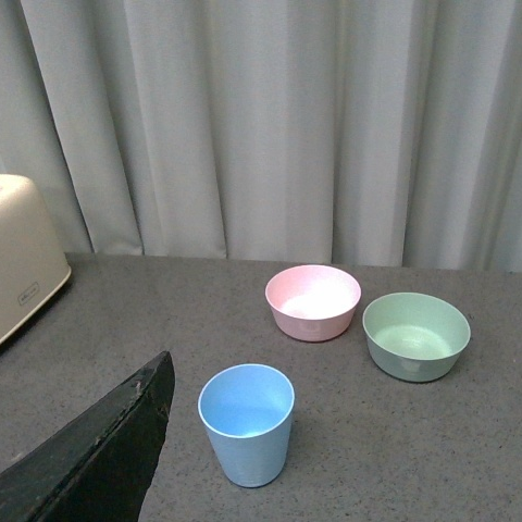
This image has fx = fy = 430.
Gripper-frame vertical error to the cup seen at (247, 401)?
In the gripper frame, the cup seen at (247, 401)'s up/down displacement from the approach line is 237 mm down.
What depth would a depth sensor at the camera report for the cup seen at (247, 401)?
Measured from the camera, the cup seen at (247, 401) is 397 mm away.
which way to nudge the arm for the cup seen at (247, 401), left or right
The lateral correction needed for the cup seen at (247, 401) is to the left.
